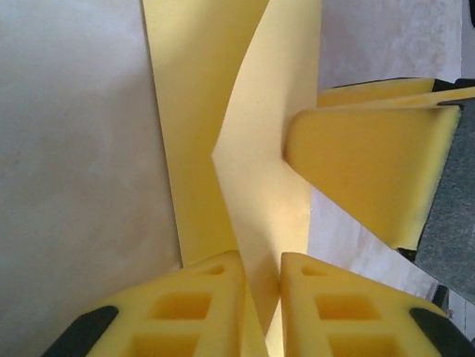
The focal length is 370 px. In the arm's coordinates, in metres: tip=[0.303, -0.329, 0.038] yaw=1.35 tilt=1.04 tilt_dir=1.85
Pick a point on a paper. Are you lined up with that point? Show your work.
Paper: pixel (267, 196)
Going straight down, the gripper lands at: (263, 270)
Offset right in the image ~ 0.006 m
Offset up in the image ~ 0.018 m
Image right, in the arm's axes = (cos(yaw), sin(yaw)) = (cos(1.35), sin(1.35)) = (0.219, 0.976)
Image up, in the arm's axes = (-sin(yaw), cos(yaw)) = (-0.976, 0.219)
Move = offset right * image right + offset up * image up = 0.006 * (0.219, 0.976) + 0.018 * (-0.976, 0.219) = (-0.016, 0.010) m
New position = tip + move = (0.303, -0.329) + (-0.016, 0.010) = (0.287, -0.319) m
Length of the move = sqrt((-0.016)**2 + 0.010**2) = 0.019 m
Lined up (within 0.02 m)? 0.019 < 0.02, so yes
